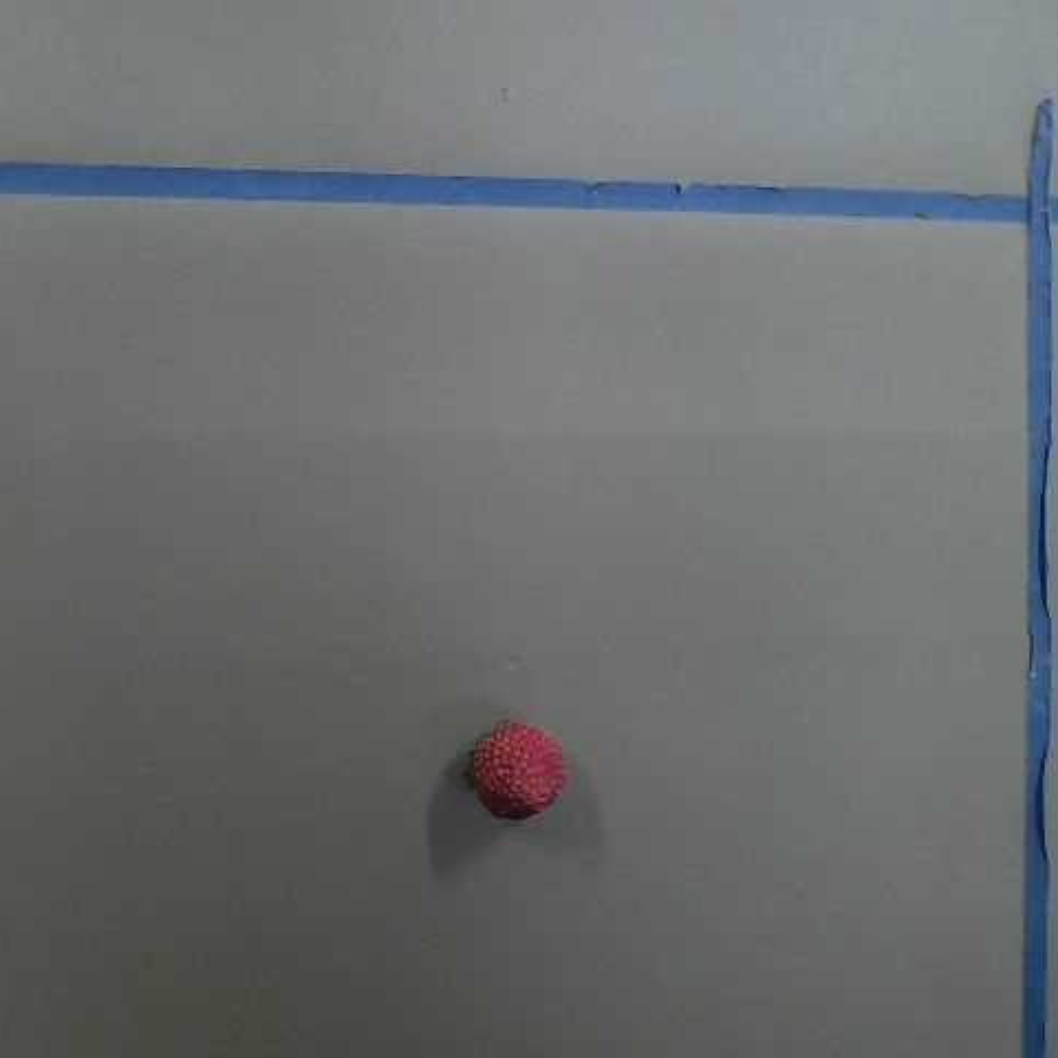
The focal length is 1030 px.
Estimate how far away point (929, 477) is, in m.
0.366
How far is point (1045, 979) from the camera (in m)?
0.376
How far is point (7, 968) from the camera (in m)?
0.328
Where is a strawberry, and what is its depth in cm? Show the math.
Position in the image: (516, 761)
Edge pixels: (485, 804), (552, 737)
Apparent span = sqrt((552 - 485)^2 + (804 - 737)^2) = 95 px
Real span: about 3.0 cm
Depth = focal length * real span / apparent span = 1030 * 3.0 / 95 = 32.5 cm
